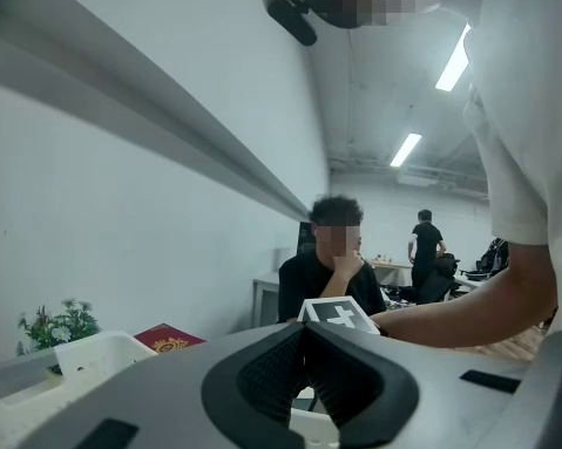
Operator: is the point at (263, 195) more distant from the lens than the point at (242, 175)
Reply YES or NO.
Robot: YES
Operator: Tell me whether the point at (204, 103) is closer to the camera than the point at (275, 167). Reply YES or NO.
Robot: YES
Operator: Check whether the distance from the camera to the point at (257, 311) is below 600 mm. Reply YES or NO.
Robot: NO
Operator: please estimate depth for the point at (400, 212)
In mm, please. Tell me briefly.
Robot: Looks like 3944 mm.
